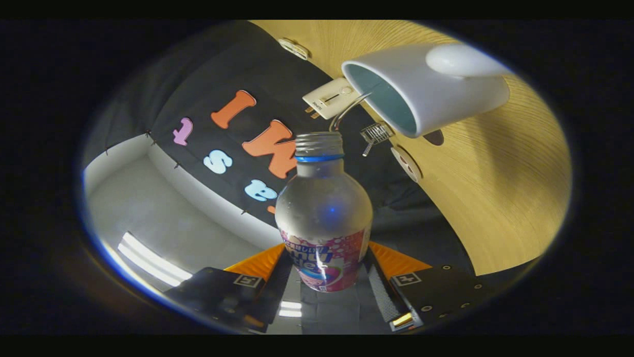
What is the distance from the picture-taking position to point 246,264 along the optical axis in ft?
0.31

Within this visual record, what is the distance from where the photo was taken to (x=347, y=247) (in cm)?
9.6

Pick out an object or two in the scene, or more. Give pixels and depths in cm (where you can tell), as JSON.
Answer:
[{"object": "cream adapter", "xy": [330, 97], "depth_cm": 43.0}, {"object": "white cup", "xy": [426, 89]}, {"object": "clear plastic bottle", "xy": [322, 208]}, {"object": "metal ring", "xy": [348, 109]}, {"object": "wooden table", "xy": [482, 198]}, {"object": "binder clip", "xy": [375, 134], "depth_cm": 56.1}]

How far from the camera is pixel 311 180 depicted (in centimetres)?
9.7

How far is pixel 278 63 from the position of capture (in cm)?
61.0

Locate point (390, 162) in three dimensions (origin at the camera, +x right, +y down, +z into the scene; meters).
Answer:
(0.435, -0.110, 0.934)

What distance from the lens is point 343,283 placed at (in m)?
0.12

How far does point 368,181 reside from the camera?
3.421 feet

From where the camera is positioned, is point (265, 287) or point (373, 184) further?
point (373, 184)

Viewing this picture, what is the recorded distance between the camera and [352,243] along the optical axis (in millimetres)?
97

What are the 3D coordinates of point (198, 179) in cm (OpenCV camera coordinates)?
(-94.4, -0.3, 109.7)

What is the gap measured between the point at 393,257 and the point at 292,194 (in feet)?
0.29

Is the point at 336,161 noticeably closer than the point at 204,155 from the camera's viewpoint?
Yes

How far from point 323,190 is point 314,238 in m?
0.03

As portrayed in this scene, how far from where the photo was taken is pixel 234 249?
5.593ft

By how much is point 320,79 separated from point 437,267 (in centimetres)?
83.7

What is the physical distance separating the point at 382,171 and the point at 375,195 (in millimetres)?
226
